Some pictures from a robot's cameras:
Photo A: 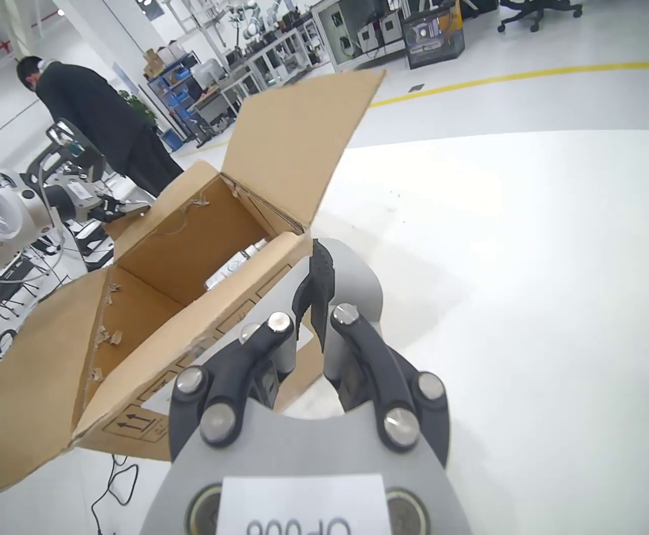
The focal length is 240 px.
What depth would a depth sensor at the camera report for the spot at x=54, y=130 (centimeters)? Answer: approx. 29.9 cm
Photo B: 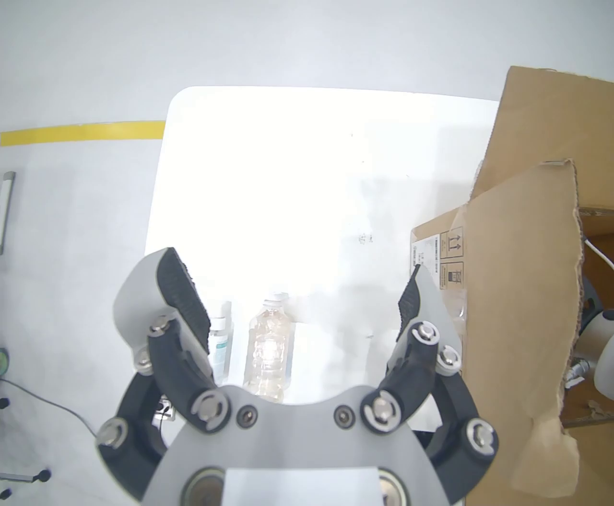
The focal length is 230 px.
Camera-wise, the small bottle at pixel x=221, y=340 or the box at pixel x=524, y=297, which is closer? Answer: the box
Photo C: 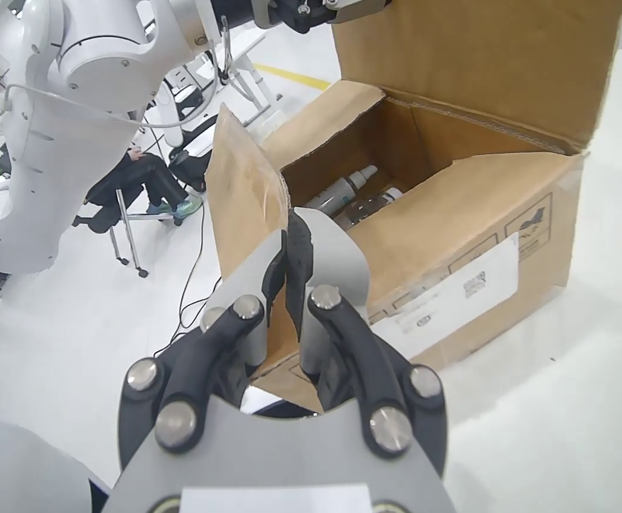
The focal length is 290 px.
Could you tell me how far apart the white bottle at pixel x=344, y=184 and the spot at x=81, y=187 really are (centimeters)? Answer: approx. 33.1 cm
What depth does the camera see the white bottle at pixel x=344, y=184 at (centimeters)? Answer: approx. 41.4 cm
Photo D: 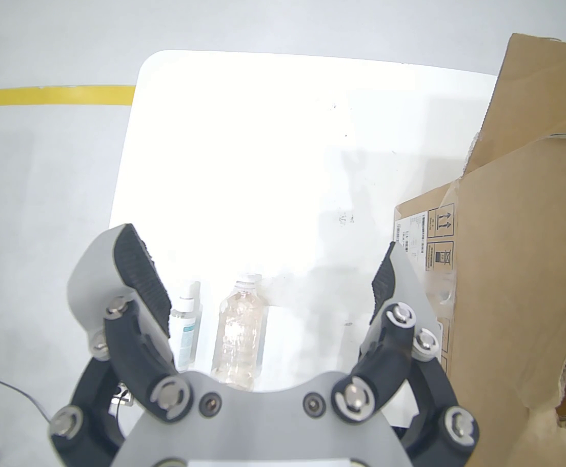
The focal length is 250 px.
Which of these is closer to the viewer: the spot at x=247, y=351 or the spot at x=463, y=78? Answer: the spot at x=247, y=351
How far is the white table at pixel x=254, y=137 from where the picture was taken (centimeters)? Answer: approx. 42.2 cm
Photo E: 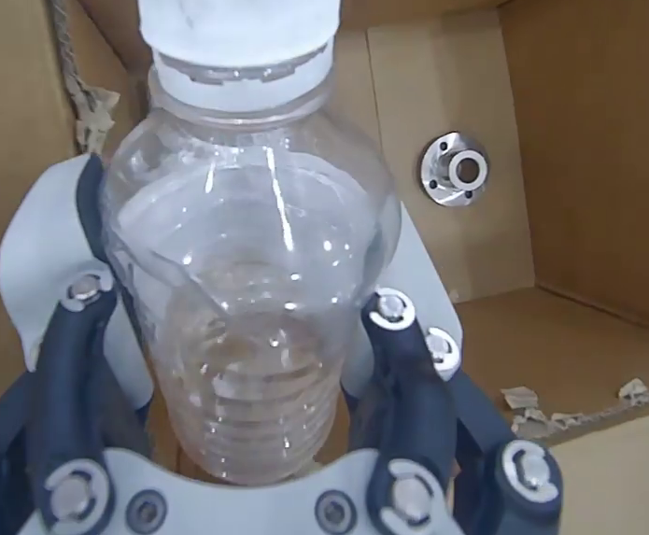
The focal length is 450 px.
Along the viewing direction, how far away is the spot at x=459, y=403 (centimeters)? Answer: approx. 9.2 cm
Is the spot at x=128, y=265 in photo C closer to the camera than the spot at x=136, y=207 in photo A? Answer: no
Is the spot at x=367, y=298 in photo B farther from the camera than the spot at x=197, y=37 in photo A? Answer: no
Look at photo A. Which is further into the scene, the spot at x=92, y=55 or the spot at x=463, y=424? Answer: the spot at x=92, y=55
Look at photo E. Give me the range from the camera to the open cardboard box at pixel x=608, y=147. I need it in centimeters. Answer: approx. 29.3 cm
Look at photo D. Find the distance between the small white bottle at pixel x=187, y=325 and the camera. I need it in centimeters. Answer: approx. 37.7 cm
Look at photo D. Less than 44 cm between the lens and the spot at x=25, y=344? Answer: no
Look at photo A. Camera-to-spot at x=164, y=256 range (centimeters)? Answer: approx. 39.2 cm
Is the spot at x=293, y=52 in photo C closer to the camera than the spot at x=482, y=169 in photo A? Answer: no
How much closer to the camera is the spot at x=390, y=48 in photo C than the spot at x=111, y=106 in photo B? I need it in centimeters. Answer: 89.4 cm
